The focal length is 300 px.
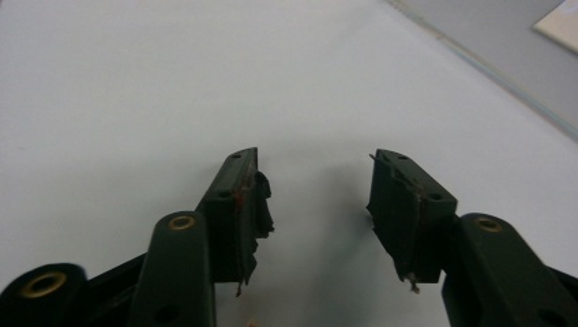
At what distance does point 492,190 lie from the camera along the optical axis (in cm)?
15.0

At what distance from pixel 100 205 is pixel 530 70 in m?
0.252

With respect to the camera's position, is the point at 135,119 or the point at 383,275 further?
the point at 135,119

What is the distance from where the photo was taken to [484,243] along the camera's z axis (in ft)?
0.205

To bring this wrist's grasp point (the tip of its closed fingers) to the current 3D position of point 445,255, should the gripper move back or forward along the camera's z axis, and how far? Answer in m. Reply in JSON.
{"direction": "back", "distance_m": 0.036}

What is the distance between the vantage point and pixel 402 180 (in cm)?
8.5

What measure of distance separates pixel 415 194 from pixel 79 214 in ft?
0.448

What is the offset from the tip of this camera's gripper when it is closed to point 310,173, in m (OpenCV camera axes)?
(0.001, 0.003, 0.038)

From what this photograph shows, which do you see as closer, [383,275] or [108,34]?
[383,275]

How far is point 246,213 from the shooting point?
0.083 meters

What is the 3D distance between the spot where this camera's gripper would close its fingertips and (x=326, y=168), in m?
0.039

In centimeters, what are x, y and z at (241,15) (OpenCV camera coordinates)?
(-3.1, -9.6, 19.2)

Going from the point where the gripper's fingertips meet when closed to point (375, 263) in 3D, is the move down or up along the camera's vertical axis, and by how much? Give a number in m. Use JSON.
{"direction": "down", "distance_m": 0.039}

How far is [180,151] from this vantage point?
0.140 metres

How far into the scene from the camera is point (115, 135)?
148 mm

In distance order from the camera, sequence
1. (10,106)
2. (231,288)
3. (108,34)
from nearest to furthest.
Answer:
1. (231,288)
2. (10,106)
3. (108,34)

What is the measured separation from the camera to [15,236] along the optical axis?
0.405ft

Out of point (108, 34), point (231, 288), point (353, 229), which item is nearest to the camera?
point (231, 288)

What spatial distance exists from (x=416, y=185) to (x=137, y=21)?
19.1cm

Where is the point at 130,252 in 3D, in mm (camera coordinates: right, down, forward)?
(-56, 32, 104)

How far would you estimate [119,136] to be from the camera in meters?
0.148

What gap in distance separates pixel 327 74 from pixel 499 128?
0.102 metres

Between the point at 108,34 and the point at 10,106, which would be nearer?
the point at 10,106

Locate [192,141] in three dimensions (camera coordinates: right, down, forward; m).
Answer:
(-0.048, -0.011, 0.147)

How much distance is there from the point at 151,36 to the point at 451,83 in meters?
0.185

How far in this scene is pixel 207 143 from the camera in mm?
145

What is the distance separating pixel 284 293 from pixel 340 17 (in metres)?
0.173
